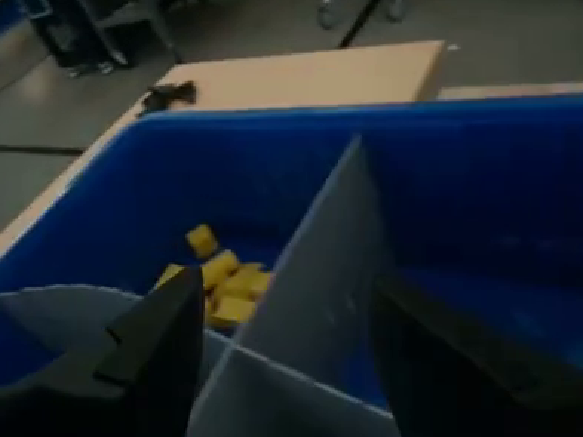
Operator: Determine how far the end effector tips are from the divider seen at x=287, y=298.
Robot: 24.3 centimeters
